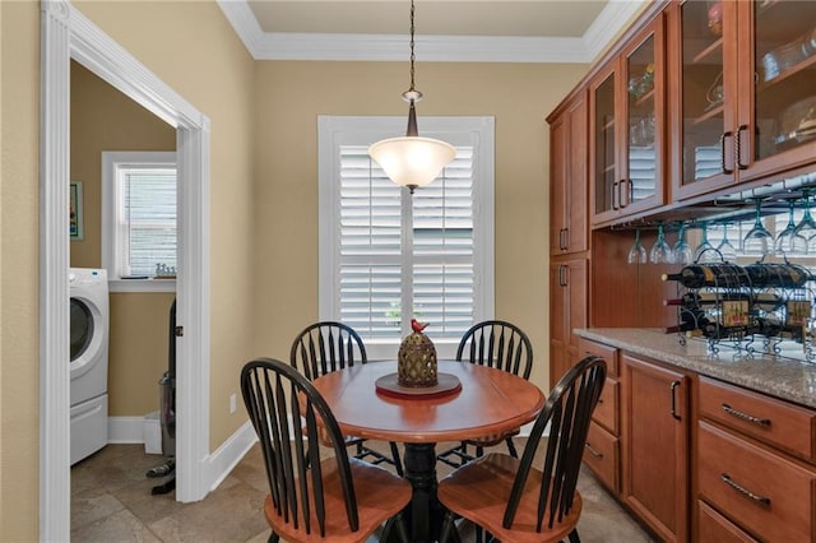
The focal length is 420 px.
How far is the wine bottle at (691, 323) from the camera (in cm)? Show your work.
Edges: (670, 325), (715, 326)
True size ≈ 21.9 cm
Apparent size = √((715 - 670)² + (326 - 325)²) = 45 px
Distance from the camera = focal length × true size / apparent size = 420 × 21.9 / 45 = 204.4 cm
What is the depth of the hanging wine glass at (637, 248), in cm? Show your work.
Edges: (637, 229), (637, 264)
True size ≈ 20.2 cm
Apparent size = 264 - 229 = 35 px
Distance from the camera = focal length × true size / apparent size = 420 × 20.2 / 35 = 242.4 cm
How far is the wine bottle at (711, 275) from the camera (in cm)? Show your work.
Edges: (662, 278), (748, 275)
True size ≈ 37.0 cm
Apparent size = √((748 - 662)² + (278 - 275)²) = 86 px
Distance from the camera = focal length × true size / apparent size = 420 × 37.0 / 86 = 180.7 cm
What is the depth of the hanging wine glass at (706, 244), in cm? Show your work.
Edges: (705, 221), (705, 262)
True size ≈ 21.3 cm
Apparent size = 262 - 221 = 41 px
Distance from the camera = focal length × true size / apparent size = 420 × 21.3 / 41 = 218.2 cm
